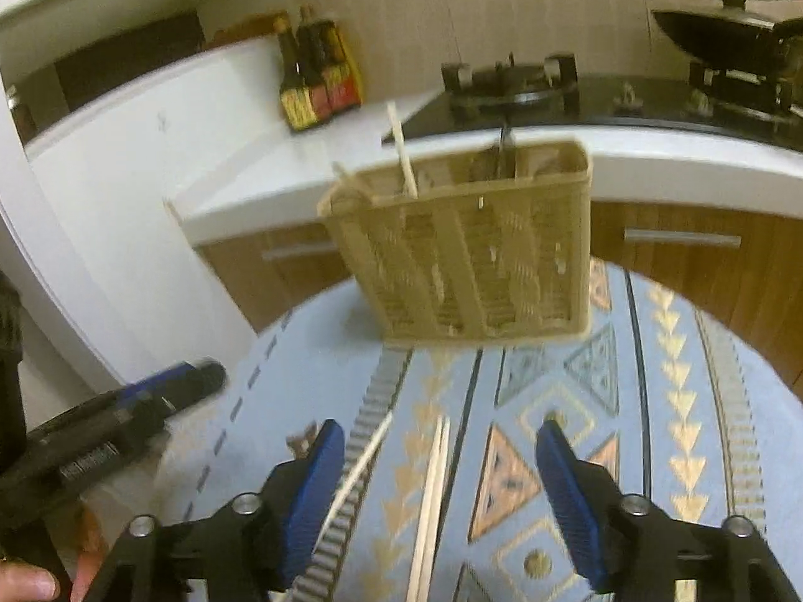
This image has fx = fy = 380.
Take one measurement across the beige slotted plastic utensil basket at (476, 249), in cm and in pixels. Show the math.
Real span: about 15.7 cm
Edges: (454, 152), (462, 346)
Apparent span = sqrt((462 - 454)^2 + (346 - 152)^2) = 194 px
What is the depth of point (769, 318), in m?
0.386
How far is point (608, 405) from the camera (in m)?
0.255
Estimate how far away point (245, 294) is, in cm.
60.4
